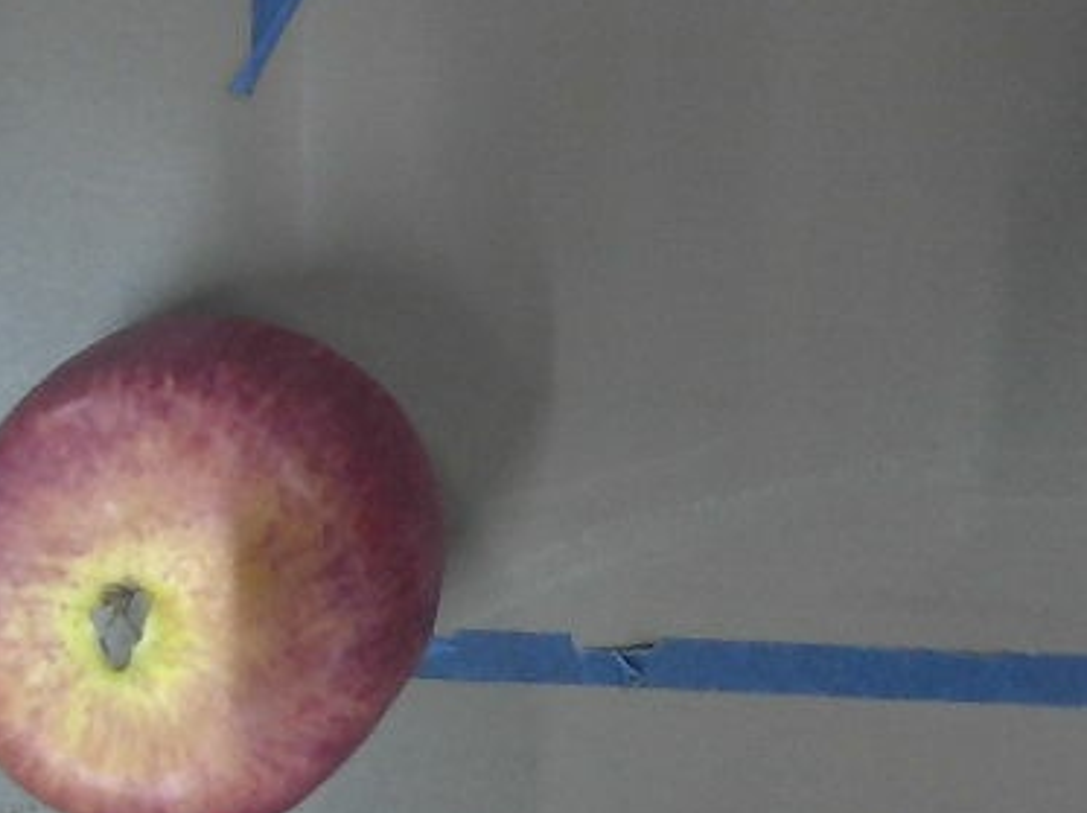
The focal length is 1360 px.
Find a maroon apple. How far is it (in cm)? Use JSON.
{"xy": [185, 590], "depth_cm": 17.7}
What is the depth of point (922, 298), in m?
0.228
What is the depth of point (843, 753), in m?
0.245
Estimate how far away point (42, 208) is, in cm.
23.4
